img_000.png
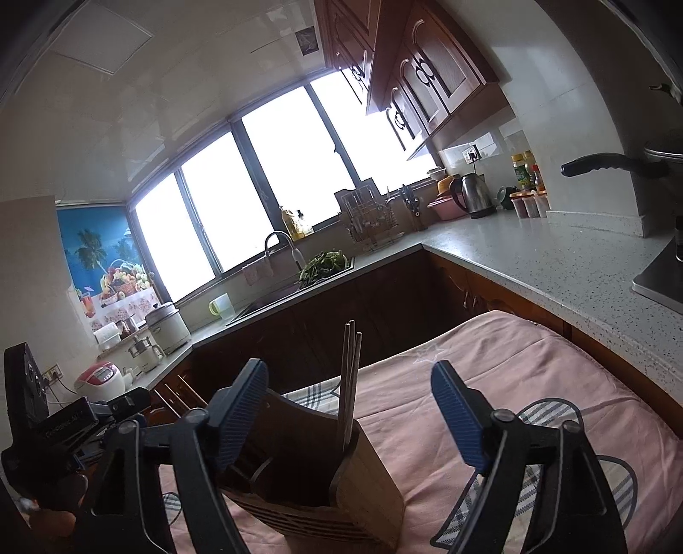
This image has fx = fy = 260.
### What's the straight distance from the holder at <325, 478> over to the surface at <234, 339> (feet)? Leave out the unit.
4.4

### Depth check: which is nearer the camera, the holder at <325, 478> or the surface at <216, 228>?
holder at <325, 478>

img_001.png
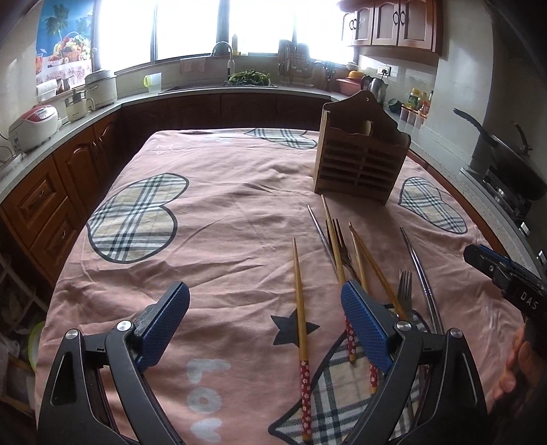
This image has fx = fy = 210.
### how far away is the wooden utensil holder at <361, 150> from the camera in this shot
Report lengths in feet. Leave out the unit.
1.0

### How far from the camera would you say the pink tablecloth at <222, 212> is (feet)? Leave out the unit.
1.0

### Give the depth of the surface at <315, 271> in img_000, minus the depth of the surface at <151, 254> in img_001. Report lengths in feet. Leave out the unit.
4.1

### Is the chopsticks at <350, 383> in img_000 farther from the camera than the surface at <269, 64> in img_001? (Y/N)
N

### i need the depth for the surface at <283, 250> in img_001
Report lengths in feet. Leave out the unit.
0.8

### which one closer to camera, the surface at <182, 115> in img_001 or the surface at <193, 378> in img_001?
surface at <193, 378> in img_001

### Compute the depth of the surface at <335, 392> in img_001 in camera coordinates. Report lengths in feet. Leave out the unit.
0.4

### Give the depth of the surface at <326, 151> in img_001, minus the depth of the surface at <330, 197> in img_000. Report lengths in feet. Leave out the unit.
-5.2

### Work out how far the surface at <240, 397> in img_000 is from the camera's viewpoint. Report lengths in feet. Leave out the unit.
0.3

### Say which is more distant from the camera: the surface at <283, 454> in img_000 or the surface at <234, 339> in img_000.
surface at <234, 339> in img_000

